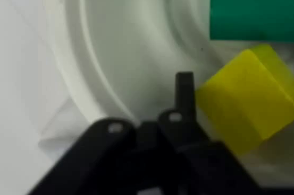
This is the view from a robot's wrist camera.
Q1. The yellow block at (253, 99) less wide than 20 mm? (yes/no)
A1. no

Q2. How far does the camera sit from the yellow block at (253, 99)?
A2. Somewhere near 149 mm.

